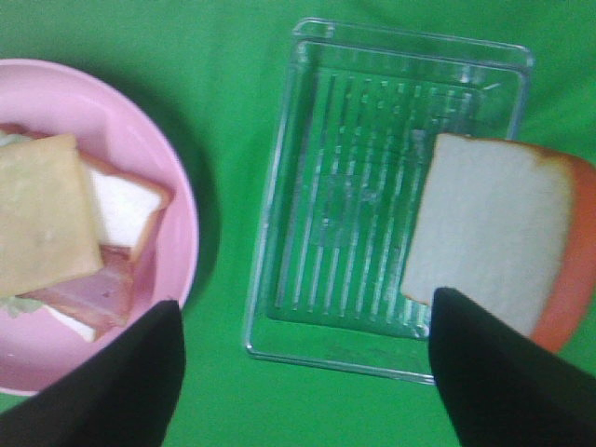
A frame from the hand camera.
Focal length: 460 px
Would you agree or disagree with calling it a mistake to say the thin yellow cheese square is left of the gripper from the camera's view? disagree
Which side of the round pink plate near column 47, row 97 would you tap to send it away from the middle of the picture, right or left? right
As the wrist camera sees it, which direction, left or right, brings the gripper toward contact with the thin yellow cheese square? left
